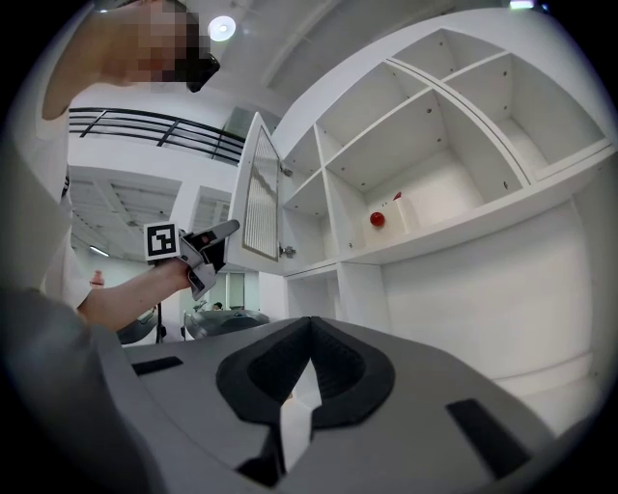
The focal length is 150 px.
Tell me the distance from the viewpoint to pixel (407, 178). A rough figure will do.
44 centimetres

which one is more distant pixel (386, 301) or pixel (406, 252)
pixel (386, 301)

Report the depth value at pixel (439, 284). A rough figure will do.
33 centimetres

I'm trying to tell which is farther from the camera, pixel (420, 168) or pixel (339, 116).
pixel (339, 116)

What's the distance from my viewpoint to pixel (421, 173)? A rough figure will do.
40 centimetres

